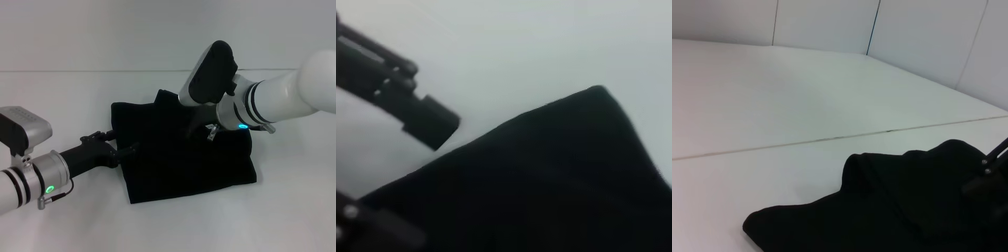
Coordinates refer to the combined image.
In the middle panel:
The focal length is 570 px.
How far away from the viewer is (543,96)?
306mm

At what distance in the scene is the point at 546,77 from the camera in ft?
1.03

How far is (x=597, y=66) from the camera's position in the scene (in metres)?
0.33

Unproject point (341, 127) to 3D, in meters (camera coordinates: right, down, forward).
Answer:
(-0.076, 0.001, 0.273)

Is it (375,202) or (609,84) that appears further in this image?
(609,84)

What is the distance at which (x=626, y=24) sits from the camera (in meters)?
0.36

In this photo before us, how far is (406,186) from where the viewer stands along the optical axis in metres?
0.26

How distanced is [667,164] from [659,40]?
0.10 m

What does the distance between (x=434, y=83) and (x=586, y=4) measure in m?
0.13

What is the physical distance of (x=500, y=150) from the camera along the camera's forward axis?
268mm

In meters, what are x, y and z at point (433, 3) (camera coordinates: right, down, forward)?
(-0.041, -0.071, 0.339)

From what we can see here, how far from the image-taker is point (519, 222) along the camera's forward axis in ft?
0.81

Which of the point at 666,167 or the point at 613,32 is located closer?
the point at 666,167

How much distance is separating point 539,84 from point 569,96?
0.02 m

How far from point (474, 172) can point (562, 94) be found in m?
0.08

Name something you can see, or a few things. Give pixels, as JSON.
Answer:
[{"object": "shirt", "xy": [604, 242]}]

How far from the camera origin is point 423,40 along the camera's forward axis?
0.32 meters

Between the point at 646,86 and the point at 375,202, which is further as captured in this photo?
the point at 646,86
